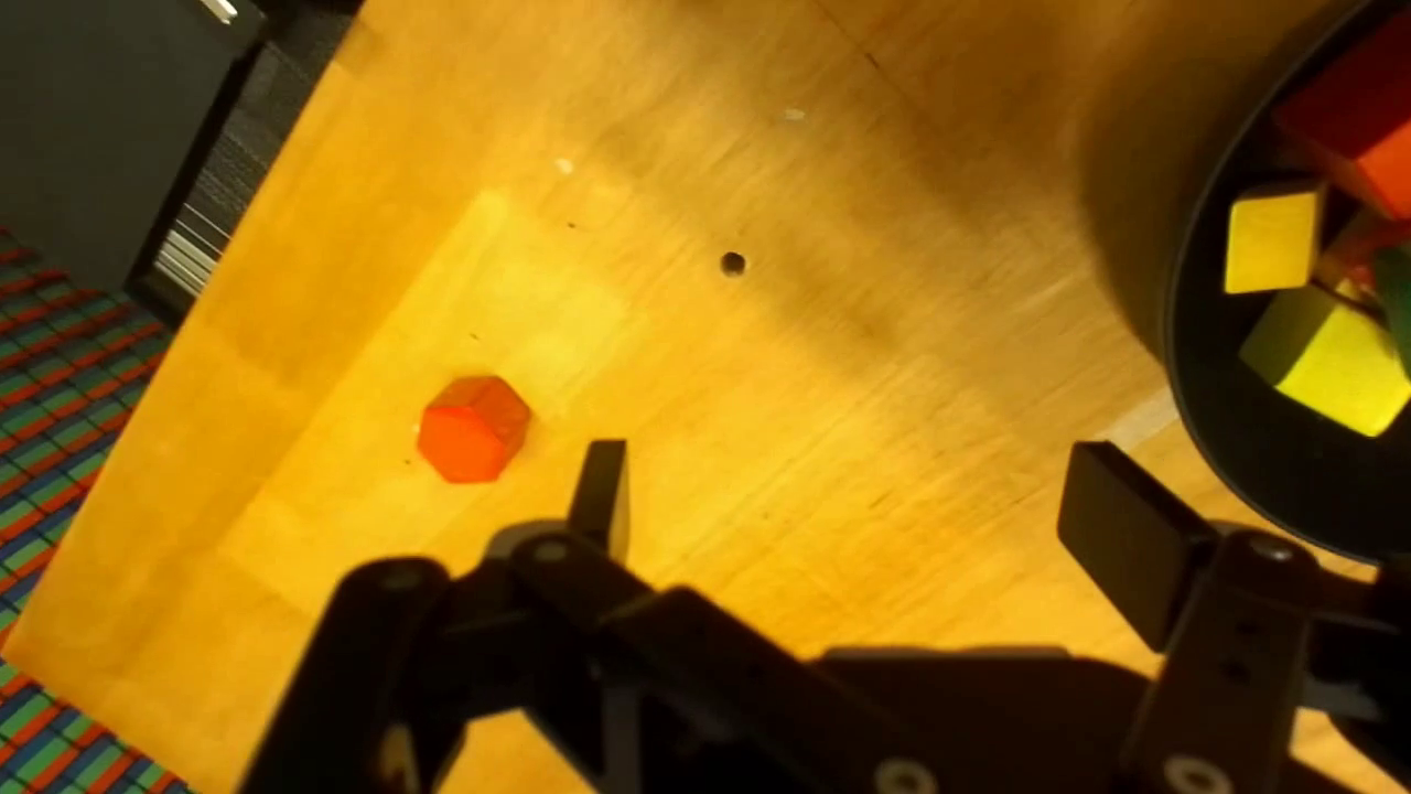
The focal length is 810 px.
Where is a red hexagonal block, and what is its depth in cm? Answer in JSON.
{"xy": [477, 411], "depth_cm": 31.1}
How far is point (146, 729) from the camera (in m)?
0.512
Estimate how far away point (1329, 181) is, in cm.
22.6
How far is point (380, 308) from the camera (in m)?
0.330
